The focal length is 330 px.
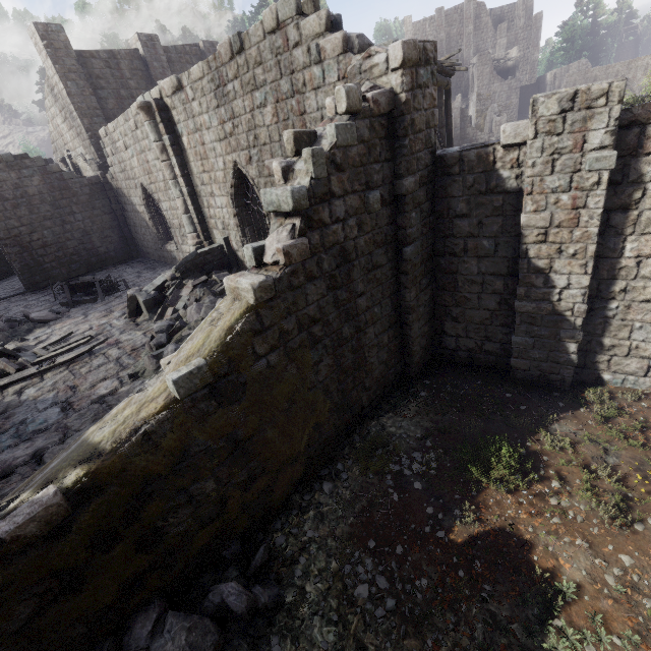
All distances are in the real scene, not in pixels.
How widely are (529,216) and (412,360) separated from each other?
430 cm

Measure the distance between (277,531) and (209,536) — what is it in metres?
1.40

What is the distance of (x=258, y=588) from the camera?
501cm

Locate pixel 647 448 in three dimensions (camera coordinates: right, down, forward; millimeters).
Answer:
(6282, 2392, 6352)

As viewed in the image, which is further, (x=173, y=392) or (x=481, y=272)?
(x=481, y=272)

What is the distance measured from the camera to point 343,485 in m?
6.64

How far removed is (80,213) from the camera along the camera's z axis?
18719 millimetres

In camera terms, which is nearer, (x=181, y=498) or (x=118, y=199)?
(x=181, y=498)

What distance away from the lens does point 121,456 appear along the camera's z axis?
13.2 feet

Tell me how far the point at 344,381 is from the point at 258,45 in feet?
27.3

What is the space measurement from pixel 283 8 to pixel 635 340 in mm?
10595

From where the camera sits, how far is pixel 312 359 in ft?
20.5

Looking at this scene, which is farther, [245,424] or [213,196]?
[213,196]

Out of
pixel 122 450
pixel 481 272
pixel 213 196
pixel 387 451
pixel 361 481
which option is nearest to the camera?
pixel 122 450

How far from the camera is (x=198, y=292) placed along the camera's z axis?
11.3m

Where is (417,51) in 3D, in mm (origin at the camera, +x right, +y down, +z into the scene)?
(1692, -5040, 5984)

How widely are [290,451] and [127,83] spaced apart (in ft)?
78.2

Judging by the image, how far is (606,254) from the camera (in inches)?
264

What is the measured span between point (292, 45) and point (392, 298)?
6158 mm

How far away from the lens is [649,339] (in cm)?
711

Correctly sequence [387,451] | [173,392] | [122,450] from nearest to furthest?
[122,450] < [173,392] < [387,451]

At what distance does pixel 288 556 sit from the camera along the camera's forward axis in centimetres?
562

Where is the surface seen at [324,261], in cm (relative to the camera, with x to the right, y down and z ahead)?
(-1, -117, 600)
